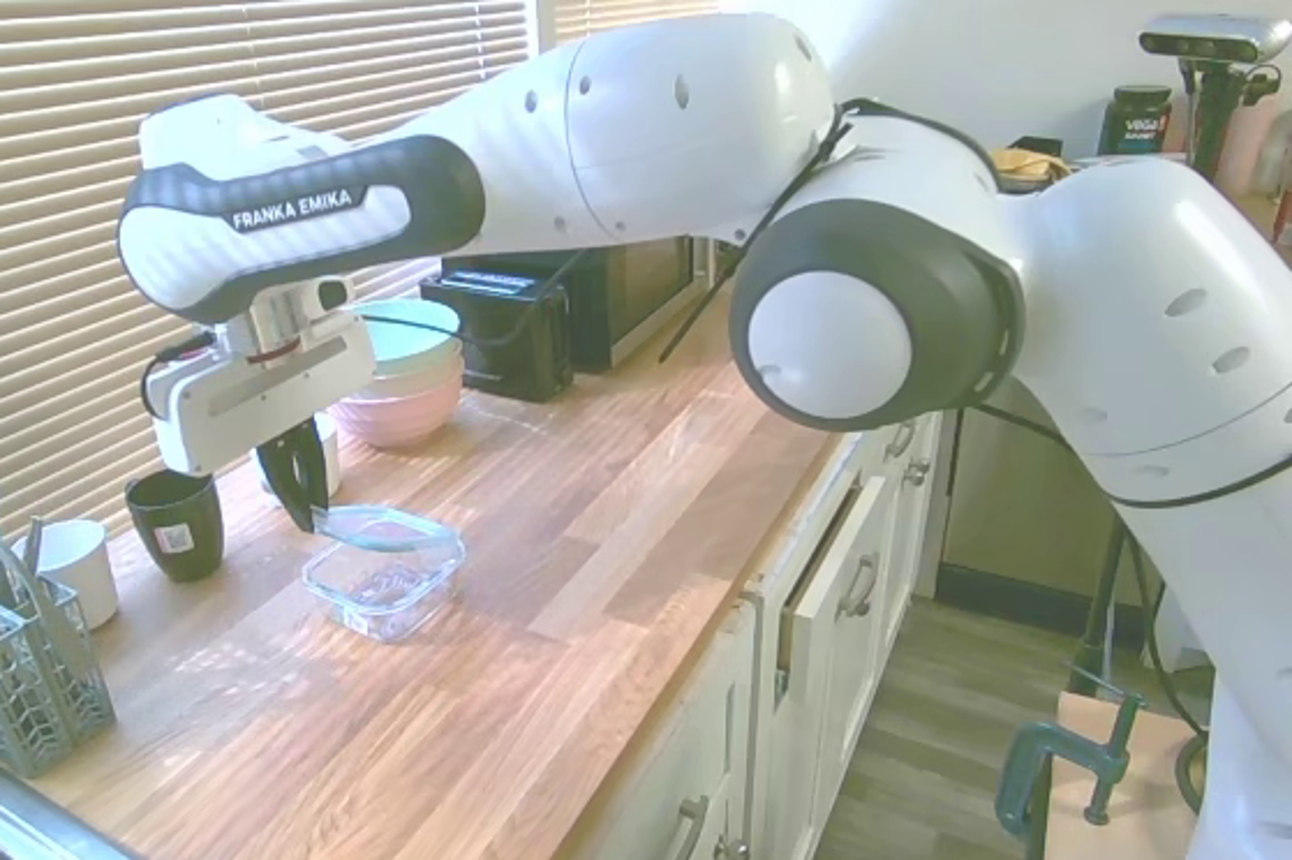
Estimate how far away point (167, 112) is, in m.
0.619
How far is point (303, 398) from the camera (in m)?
0.748
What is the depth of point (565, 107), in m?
0.455
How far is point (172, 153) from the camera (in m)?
0.623
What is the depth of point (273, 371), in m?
0.724
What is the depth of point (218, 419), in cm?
68.7
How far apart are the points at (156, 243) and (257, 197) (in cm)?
7.7
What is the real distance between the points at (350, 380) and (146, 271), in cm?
25.5
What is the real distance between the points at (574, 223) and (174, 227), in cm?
23.4
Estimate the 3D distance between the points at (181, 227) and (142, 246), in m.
0.032
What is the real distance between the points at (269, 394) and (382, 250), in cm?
27.4
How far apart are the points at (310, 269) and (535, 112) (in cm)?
15.5
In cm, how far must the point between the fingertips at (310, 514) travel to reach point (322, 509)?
1.3
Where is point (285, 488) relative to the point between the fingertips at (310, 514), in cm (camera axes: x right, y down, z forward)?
-1.5, -2.4, -2.6
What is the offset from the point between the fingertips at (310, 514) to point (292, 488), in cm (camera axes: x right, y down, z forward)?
-0.7, -2.5, -3.3
